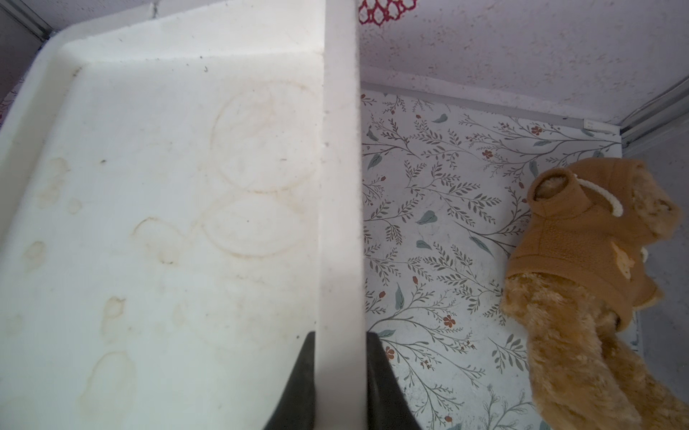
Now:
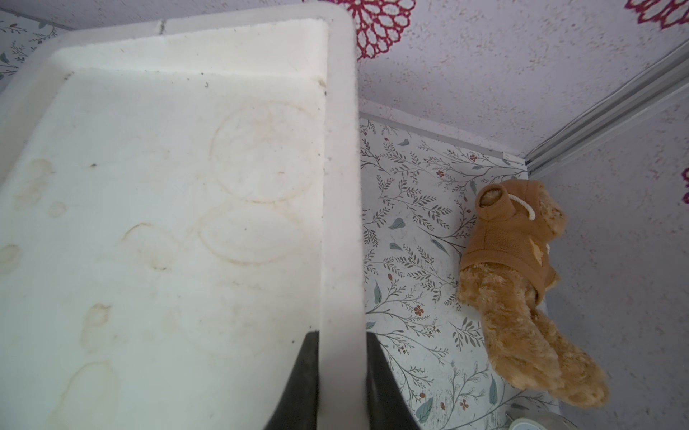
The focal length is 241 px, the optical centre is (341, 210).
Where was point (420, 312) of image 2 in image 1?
[451, 323]
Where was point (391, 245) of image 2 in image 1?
[418, 243]
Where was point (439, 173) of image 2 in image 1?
[486, 154]
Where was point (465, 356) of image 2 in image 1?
[508, 380]
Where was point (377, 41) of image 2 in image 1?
out of view
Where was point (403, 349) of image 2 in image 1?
[427, 364]
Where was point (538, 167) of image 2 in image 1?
[642, 136]
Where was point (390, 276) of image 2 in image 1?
[415, 279]
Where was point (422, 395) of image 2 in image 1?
[448, 418]
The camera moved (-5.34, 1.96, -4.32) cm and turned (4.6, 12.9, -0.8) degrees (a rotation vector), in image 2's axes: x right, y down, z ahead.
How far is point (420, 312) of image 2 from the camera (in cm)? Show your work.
Match in image 1: (451, 323)
Lens distortion: small, but non-square pixels can throw off triangulation
Depth ≈ 37.6 cm
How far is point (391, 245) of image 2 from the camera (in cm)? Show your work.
Match in image 1: (418, 243)
Lens distortion: small
Corrected for the turn = (418, 243) rotated by (-4.6, -12.9, 0.8) degrees = (361, 262)
Shift in x = 361 - 391 = -30 px
Pixels from centre = 361 - 341 = 20 px
Depth = (focal length · move right - pixels from centre · move ahead) / shift = (241 · (-5.34) - 20 · (-4.32)) / (-30) = (-1286.94 - (-86.4)) / (-30) = -1200.54 / (-30) = 40.0 cm
